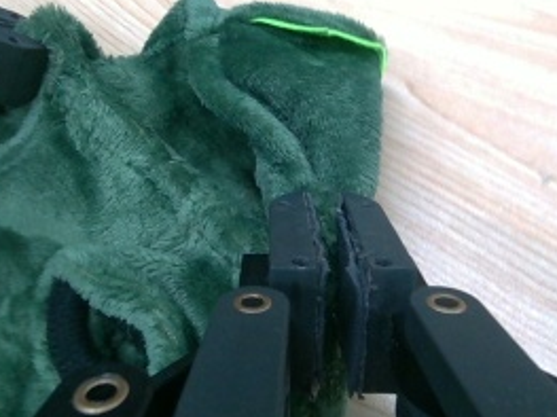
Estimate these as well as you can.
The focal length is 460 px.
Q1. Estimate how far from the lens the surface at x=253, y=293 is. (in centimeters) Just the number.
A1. 7.3

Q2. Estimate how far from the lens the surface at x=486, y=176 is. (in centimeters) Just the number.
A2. 14.7

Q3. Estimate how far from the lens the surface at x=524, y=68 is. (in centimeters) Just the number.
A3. 16.3

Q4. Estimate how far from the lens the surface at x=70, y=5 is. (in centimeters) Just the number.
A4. 22.6

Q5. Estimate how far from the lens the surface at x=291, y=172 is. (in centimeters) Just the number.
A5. 10.0

